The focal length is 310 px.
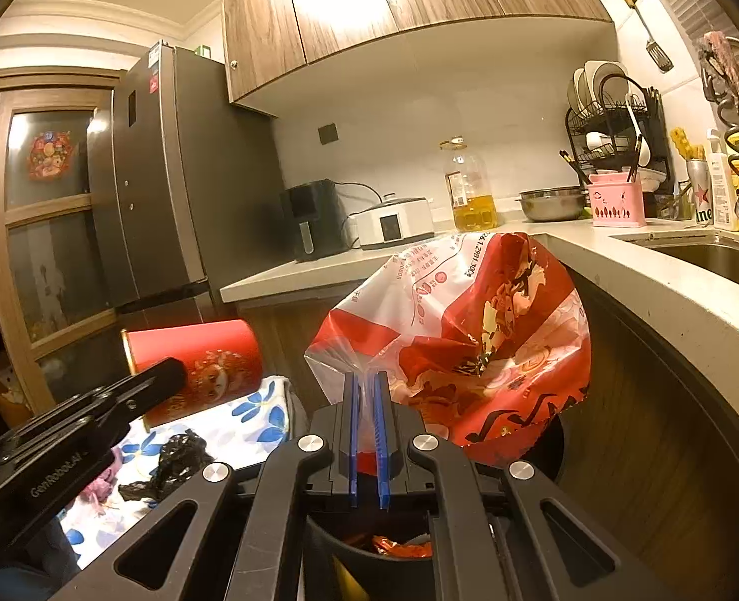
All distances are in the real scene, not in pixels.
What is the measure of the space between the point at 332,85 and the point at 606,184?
3.628 feet

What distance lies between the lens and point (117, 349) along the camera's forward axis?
3.750ft

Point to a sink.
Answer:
(717, 260)

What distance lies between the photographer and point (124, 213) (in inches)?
33.98

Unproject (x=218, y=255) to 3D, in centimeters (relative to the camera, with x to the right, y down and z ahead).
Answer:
(-51.4, -15.6, 96.3)

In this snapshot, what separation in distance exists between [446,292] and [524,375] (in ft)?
0.161

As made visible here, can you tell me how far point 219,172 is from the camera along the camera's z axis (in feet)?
3.186

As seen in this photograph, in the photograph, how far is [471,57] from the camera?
936 mm

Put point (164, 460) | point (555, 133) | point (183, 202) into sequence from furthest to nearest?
point (555, 133) → point (183, 202) → point (164, 460)

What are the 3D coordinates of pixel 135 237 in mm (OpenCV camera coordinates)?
(-846, -237, 871)

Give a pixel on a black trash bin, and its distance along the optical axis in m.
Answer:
[551, 457], 0.178 m

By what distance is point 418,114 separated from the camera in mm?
1127

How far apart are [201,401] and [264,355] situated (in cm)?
90.0

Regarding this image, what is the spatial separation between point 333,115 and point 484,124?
2.191 ft

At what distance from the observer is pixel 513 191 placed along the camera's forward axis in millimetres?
1107

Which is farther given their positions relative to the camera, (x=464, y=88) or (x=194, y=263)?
(x=464, y=88)

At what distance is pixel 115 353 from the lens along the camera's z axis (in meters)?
1.132

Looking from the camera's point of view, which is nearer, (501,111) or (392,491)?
(392,491)

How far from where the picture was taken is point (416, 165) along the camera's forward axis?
1.194 m
